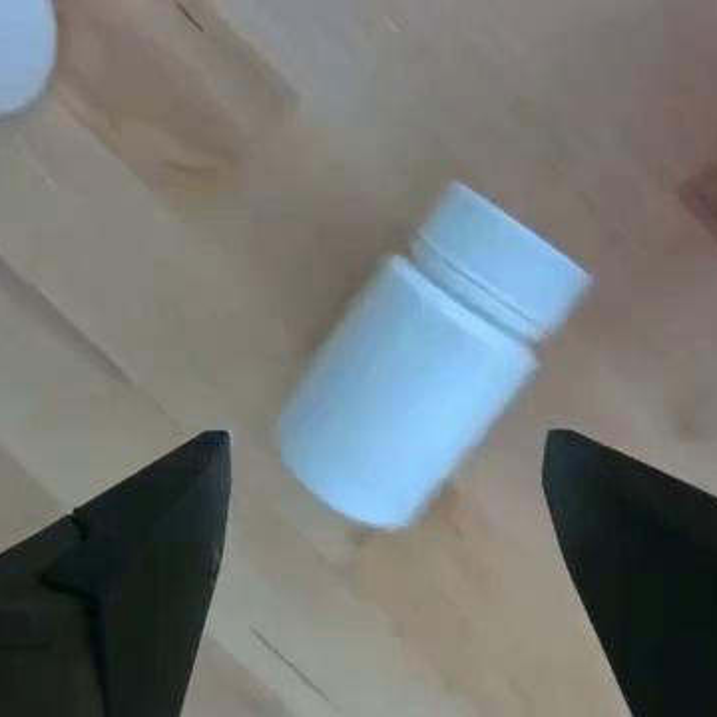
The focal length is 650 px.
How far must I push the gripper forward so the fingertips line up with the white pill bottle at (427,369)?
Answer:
~2.4 centimeters
